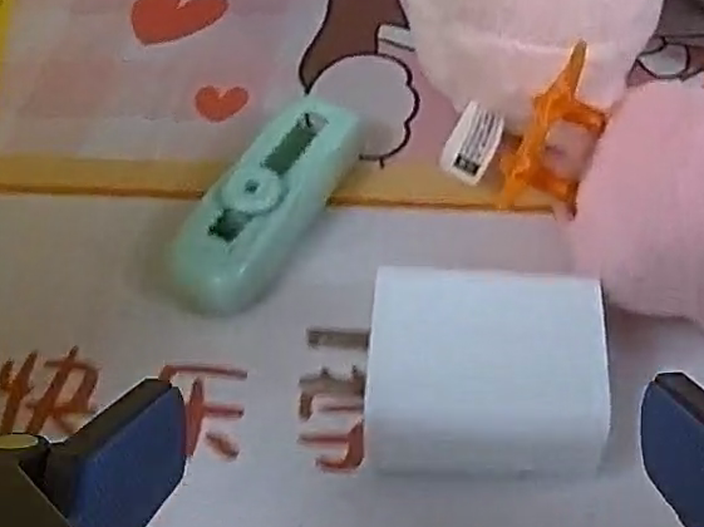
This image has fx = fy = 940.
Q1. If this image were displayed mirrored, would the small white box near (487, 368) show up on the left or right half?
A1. left

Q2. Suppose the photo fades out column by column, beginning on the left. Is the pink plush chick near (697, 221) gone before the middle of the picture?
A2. no

